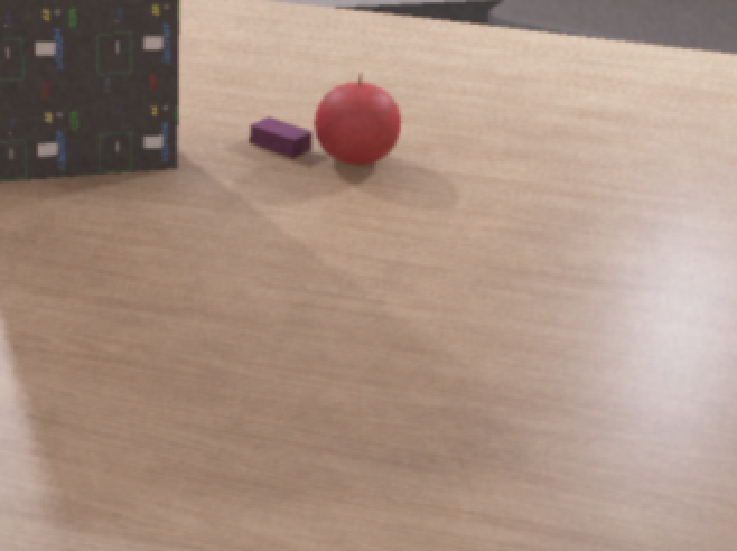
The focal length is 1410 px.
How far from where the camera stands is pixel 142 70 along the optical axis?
3.367ft

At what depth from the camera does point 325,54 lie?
1328 millimetres

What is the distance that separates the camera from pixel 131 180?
3.447 feet

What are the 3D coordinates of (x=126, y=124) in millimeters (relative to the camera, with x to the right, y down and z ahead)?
(-182, -113, 1043)

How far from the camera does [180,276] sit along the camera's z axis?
3.033 ft

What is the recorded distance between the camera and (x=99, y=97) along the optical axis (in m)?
1.026

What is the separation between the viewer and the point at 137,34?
1.012m

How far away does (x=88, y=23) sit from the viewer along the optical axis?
99.6 centimetres

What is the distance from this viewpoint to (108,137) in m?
1.043

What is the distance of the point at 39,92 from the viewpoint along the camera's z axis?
1.009 m
